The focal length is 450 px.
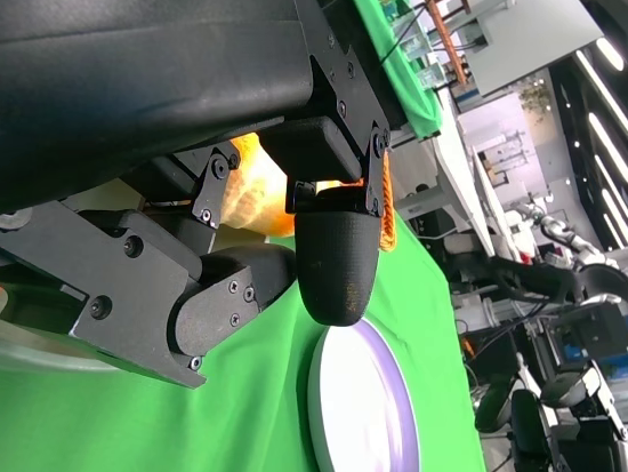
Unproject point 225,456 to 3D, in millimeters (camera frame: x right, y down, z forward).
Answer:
(-56, 140, 285)

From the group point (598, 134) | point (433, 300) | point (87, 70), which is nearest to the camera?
point (87, 70)

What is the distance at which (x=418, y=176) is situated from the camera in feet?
9.10

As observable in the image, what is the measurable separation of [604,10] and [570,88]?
784 mm

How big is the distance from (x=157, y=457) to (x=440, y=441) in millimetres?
482

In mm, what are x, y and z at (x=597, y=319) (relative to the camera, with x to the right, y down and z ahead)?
(2151, 631, 3312)

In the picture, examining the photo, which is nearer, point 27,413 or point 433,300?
point 27,413

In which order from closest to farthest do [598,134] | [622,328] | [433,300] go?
1. [433,300]
2. [622,328]
3. [598,134]

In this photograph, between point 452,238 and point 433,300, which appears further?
point 452,238

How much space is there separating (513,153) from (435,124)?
4193mm

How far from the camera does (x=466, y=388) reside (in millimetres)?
810

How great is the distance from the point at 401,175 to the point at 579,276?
1143 millimetres

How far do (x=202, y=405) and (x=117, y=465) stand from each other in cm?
6.6

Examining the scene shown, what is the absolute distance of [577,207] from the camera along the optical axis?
201.65 inches

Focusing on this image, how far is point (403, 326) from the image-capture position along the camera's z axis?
2.101 feet

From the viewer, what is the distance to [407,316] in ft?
2.20

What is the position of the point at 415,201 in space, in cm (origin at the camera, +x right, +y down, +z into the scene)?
(34.4, -11.7, 151.5)

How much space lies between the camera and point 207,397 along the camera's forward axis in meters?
0.29

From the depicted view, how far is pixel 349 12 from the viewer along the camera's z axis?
897 mm

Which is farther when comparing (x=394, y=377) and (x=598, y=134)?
(x=598, y=134)

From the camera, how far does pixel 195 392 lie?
28.3 cm

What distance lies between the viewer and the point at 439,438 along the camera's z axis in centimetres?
61.4

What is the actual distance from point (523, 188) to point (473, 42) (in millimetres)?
3865
